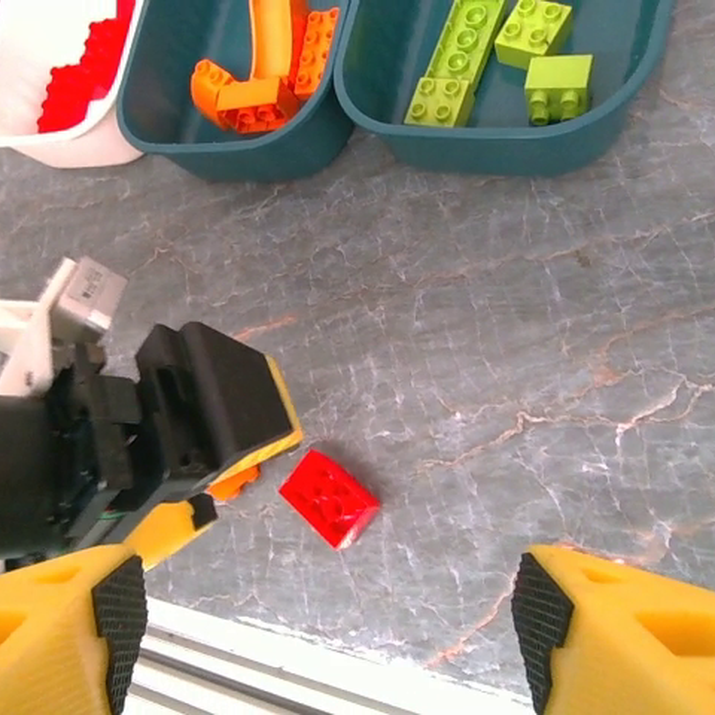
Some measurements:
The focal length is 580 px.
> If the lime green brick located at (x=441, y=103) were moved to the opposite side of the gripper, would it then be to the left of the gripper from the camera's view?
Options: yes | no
yes
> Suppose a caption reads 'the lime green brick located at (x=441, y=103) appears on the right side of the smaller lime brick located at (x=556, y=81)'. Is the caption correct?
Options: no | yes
no
